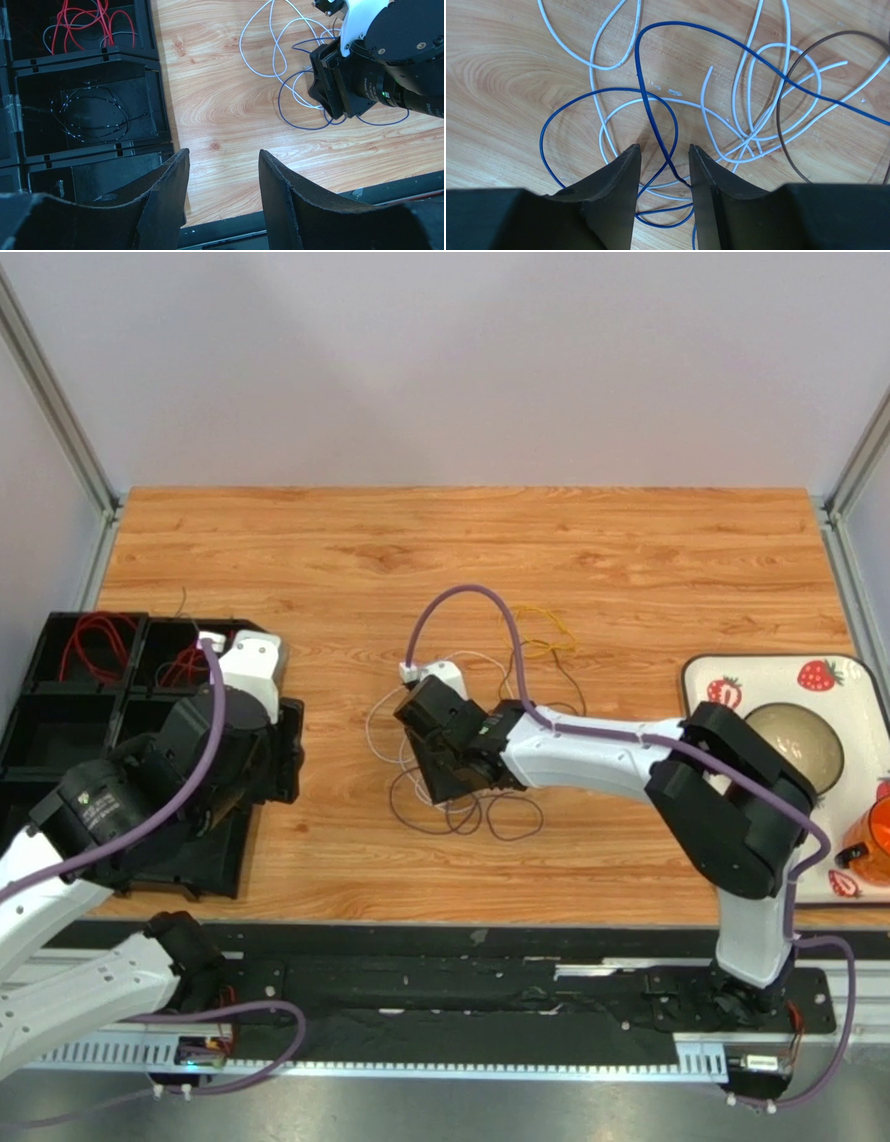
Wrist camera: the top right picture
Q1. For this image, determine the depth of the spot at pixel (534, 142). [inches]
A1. Around 6.1 inches

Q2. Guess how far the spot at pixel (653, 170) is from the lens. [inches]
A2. Around 6.3 inches

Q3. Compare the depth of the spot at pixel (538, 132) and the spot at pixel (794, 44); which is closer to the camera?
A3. The spot at pixel (794, 44)

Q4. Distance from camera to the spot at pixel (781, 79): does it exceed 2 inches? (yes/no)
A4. Yes

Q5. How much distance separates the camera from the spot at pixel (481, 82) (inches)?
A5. Around 5.6 inches

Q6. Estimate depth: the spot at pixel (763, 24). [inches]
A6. Around 4.9 inches

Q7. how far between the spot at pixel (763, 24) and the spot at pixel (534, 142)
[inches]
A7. Around 6.5 inches

